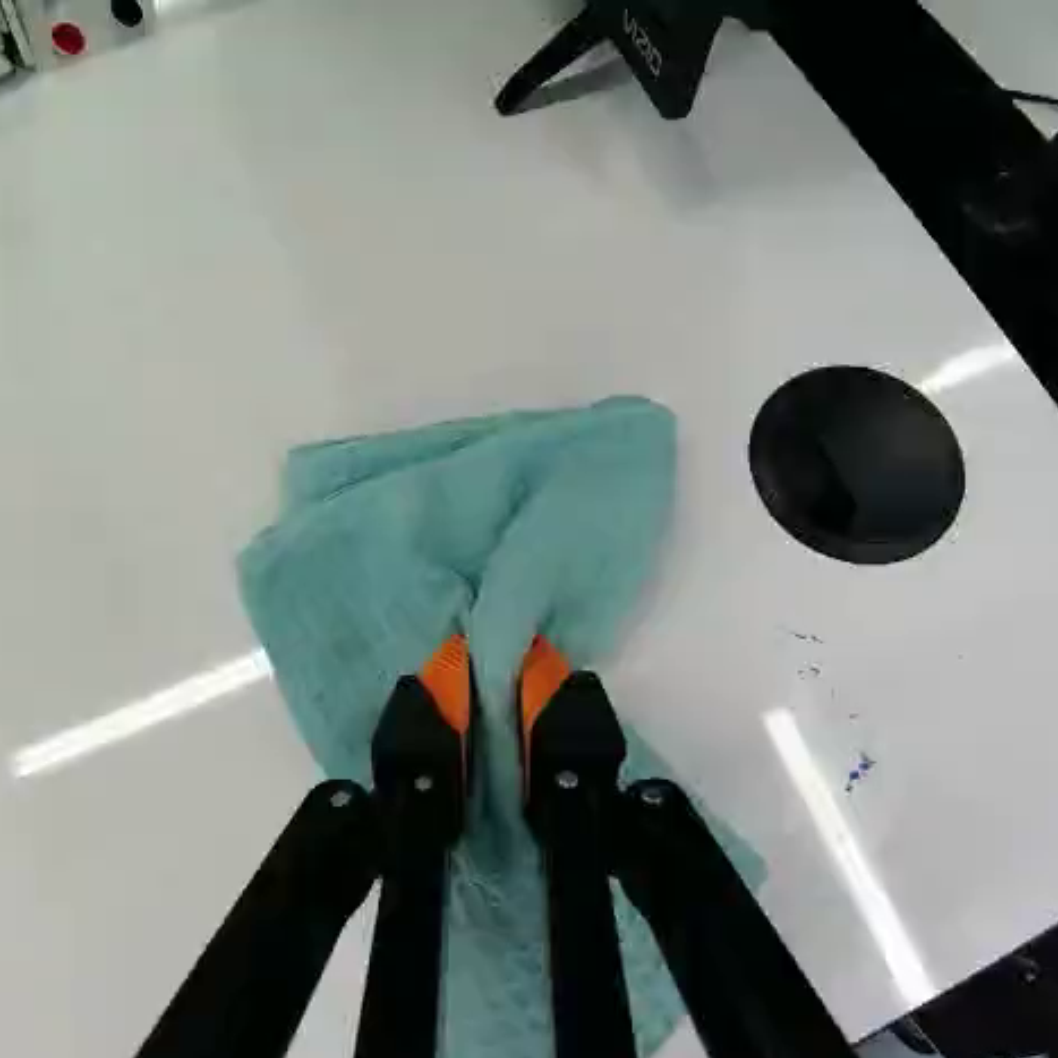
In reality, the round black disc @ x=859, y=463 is 8.9 centimeters wide.
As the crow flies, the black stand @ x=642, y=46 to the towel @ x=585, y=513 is 19.2 centimeters.
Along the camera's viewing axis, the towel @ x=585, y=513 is 19.6 centimeters out.
